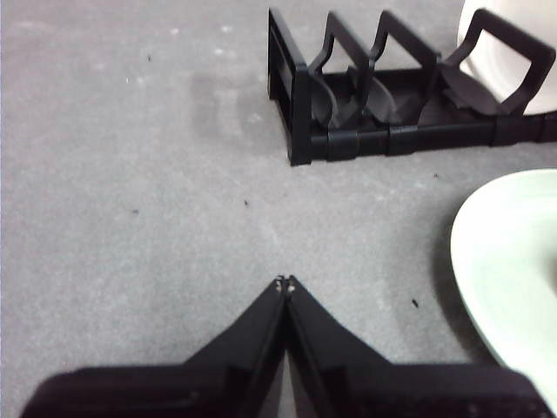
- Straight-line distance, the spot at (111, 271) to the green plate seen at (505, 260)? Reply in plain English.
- Approximately 23.4 centimetres.
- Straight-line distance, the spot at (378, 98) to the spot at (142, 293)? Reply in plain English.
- Approximately 24.5 centimetres.
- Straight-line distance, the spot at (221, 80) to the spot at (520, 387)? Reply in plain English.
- Approximately 39.5 centimetres.
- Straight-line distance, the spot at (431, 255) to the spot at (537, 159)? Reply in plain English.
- Approximately 15.4 centimetres.
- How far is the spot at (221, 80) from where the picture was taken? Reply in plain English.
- That's 40.4 centimetres.
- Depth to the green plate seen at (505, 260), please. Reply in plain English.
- Looks like 24.2 centimetres.
